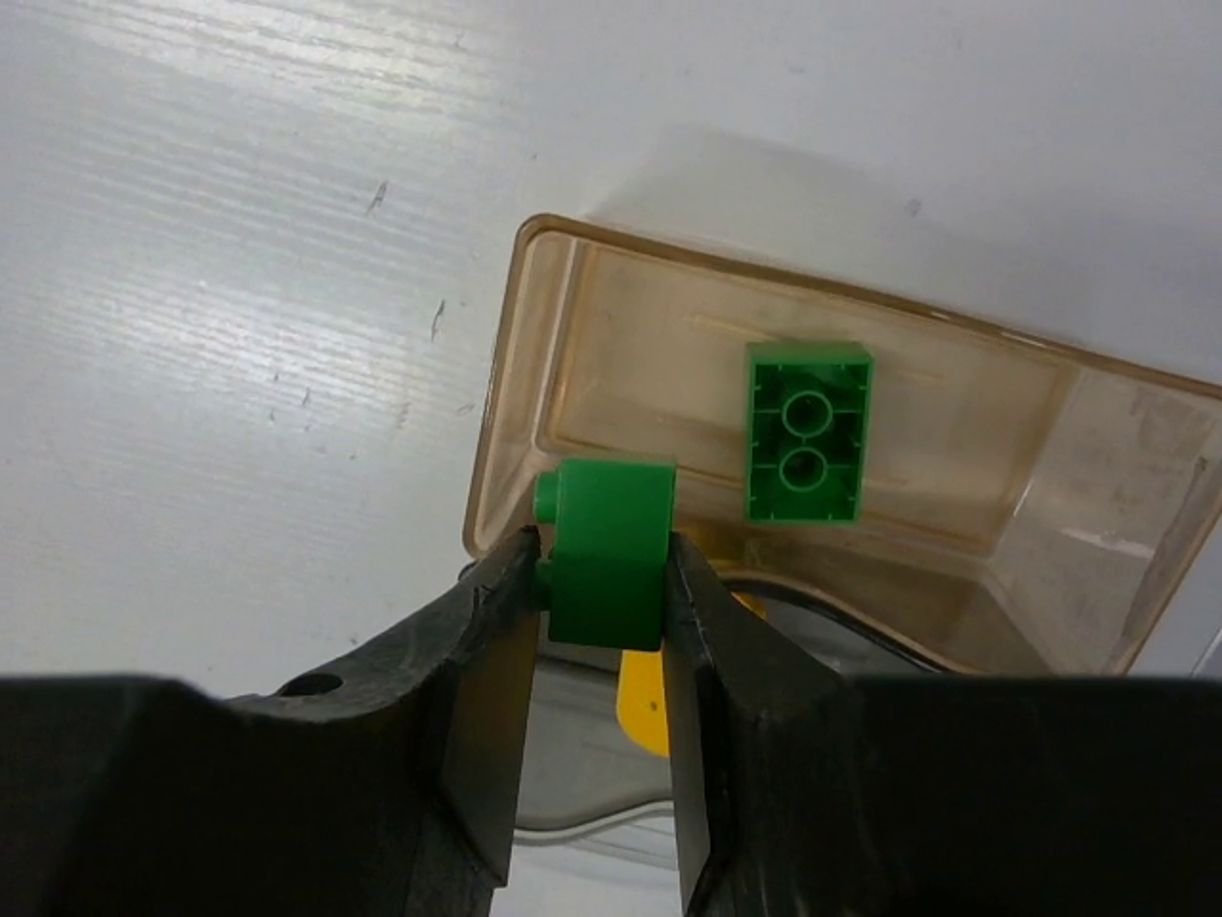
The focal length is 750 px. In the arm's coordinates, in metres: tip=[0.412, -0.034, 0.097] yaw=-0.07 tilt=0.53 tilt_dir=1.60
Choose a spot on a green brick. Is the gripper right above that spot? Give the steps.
Green brick: pixel (611, 547)
Spot straight below the gripper: (599, 547)
Offset right in the picture ≈ 0.004 m
Offset up in the picture ≈ 0.005 m
Picture right, in the arm's axes = (cos(yaw), sin(yaw)) = (cos(-0.07), sin(-0.07)) = (0.998, -0.070)
Picture up, in the arm's axes = (-sin(yaw), cos(yaw)) = (0.070, 0.998)
Move = offset right × picture right + offset up × picture up = 0.004 × (0.998, -0.070) + 0.005 × (0.070, 0.998) = (0.004, 0.005) m
Target = tip + move = (0.412, -0.034) + (0.004, 0.005) = (0.416, -0.029) m
Length of the move = √(0.004² + 0.005²) = 0.006 m
Lined up (within 0.02 m)? 0.006 < 0.02, so yes
